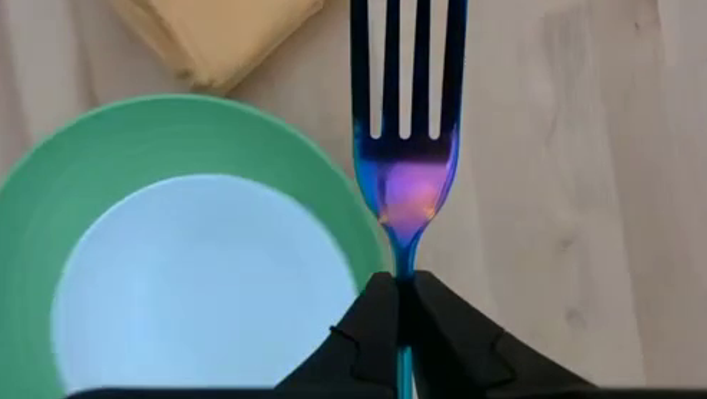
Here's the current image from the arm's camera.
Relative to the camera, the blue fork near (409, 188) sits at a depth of 10.0 cm.
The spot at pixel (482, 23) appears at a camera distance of 30.2 cm.
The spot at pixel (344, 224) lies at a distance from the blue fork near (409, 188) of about 17.7 cm.
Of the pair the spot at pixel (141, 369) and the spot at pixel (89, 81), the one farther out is the spot at pixel (89, 81).
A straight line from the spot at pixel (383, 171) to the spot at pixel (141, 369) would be 22.1 cm long.
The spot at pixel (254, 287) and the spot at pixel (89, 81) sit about 17.6 cm from each other.
